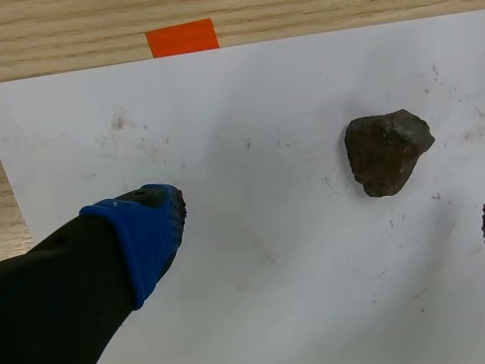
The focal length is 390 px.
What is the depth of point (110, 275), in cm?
8.3
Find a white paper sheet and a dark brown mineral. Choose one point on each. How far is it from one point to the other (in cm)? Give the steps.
White paper sheet: at (316, 307), depth ~ 15.3 cm
Dark brown mineral: at (387, 143), depth ~ 11.0 cm
Offset in the image plane ~ 6.1 cm
Depth offset = 15.3 - 11.0 = 4.3 cm
Straight-line distance = sqrt(offset in the image plane**2 + depth offset**2) = sqrt(6.1**2 + 4.3**2) = 7.5 cm
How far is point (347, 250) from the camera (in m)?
0.144
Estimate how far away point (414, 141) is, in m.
0.108
